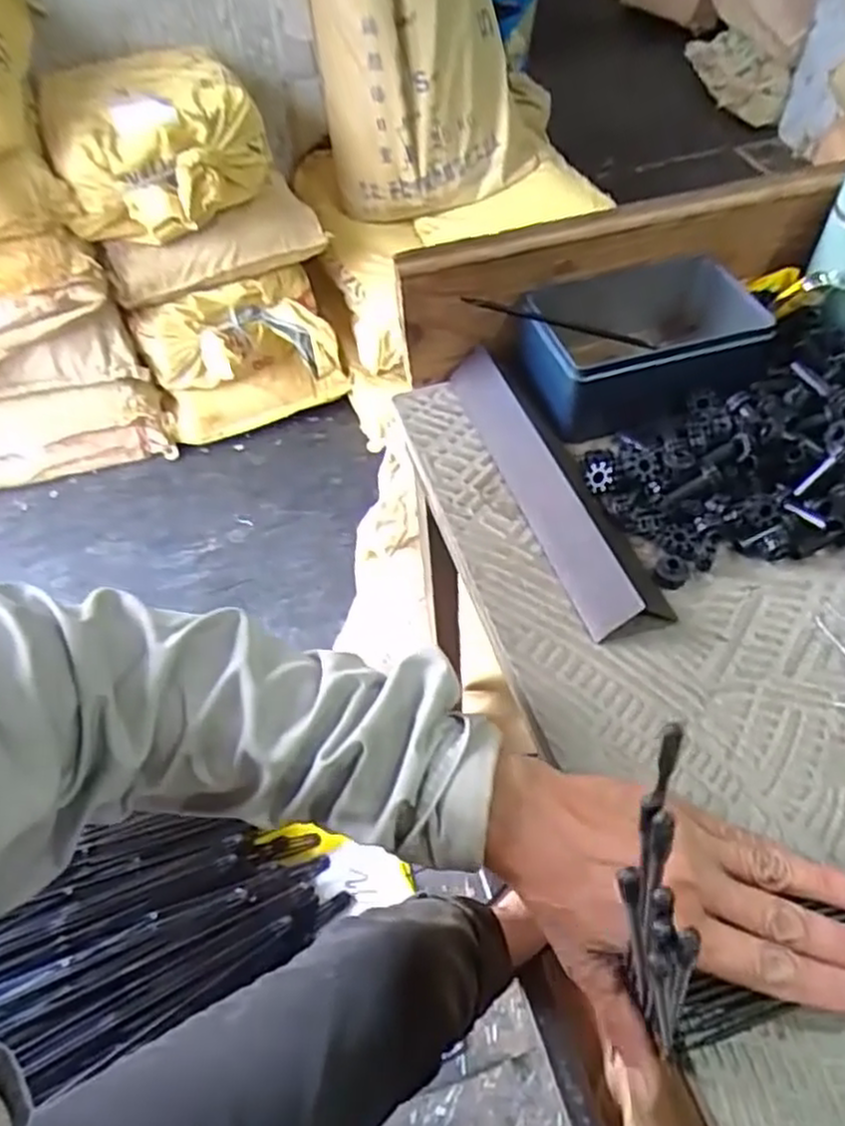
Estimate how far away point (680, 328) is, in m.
0.488
